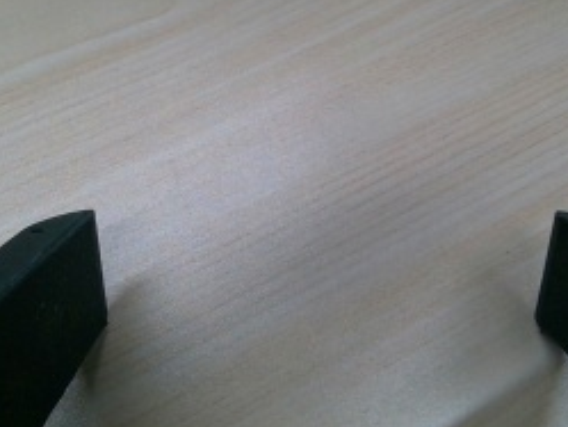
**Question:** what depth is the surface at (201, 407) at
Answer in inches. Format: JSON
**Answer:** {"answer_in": 4.7}

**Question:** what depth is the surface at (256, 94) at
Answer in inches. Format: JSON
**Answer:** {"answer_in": 6.4}

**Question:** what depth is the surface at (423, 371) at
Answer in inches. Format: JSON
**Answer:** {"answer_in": 4.9}

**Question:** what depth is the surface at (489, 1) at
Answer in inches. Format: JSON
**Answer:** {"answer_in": 7.3}

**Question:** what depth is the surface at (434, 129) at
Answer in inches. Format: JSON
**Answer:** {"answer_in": 6.2}

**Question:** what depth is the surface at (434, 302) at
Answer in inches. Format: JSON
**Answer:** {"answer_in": 5.2}

